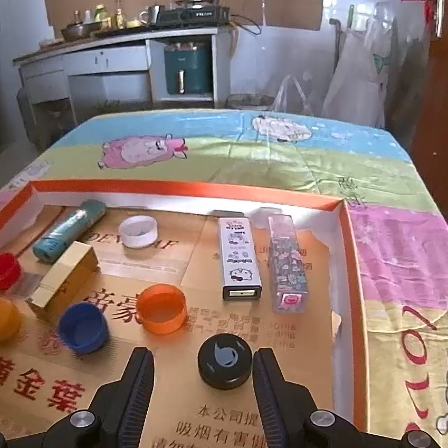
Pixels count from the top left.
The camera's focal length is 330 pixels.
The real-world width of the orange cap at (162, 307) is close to 3.1 centimeters.
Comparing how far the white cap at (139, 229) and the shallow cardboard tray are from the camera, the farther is the white cap.
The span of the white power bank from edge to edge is 2.4 centimeters.
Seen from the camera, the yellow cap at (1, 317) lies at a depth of 19.0 centimeters.
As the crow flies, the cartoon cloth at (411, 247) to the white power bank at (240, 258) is 15.9 centimeters.
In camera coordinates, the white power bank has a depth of 22.1 centimeters.
